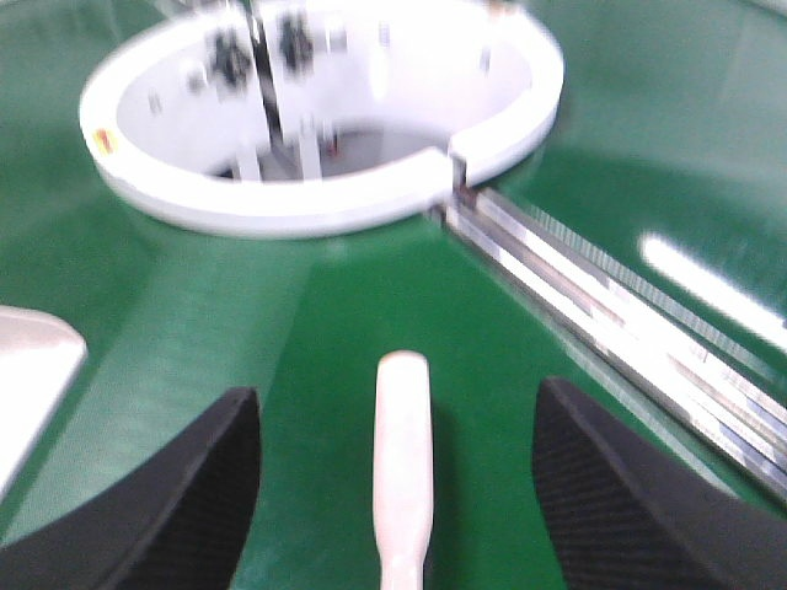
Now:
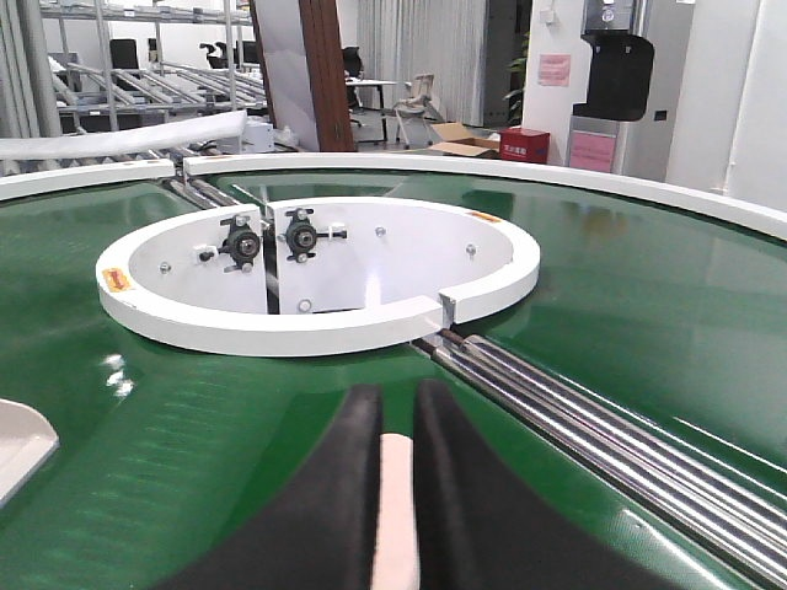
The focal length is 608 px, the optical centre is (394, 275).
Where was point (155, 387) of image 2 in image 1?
[168, 277]
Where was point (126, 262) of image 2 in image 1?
[112, 116]
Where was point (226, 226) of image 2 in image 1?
[213, 48]
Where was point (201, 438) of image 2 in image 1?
[221, 336]
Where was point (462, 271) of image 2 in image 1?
[477, 88]
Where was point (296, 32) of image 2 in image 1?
out of view
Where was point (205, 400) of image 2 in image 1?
[220, 289]
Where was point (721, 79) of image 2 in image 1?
out of view
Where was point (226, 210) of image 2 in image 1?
[210, 22]
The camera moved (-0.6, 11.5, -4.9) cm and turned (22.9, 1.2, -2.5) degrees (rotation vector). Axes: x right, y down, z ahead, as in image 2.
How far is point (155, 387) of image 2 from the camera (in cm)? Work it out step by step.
Same point in image 1: (168, 277)
Lens distortion: small
Corrected for the turn = (168, 277) rotated by (-22.9, -1.2, 2.5) degrees = (128, 524)
Parallax in y = 524 - 387 = 137 px
Pixels from centre = 524 - 275 = 249 px
Depth = (focal length × move down - pixels from centre × move ahead) / parallax = (608 × 11.5 - 249 × (-4.9)) / 137 = (6992 - (-1220.1)) / 137 = 8212.1 / 137 = 59.9 cm
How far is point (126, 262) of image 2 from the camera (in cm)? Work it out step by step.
Same point in image 1: (112, 116)
Lens distortion: small
Corrected for the turn = (112, 116) rotated by (-22.9, -1.2, 2.5) degrees = (106, 350)
Parallax in y = 350 - 262 = 88 px
Pixels from centre = 350 - 275 = 75 px
Depth = (focal length × move down - pixels from centre × move ahead) / parallax = (608 × 11.5 - 75 × (-4.9)) / 88 = (6992 - (-367.5)) / 88 = 7359.5 / 88 = 83.6 cm
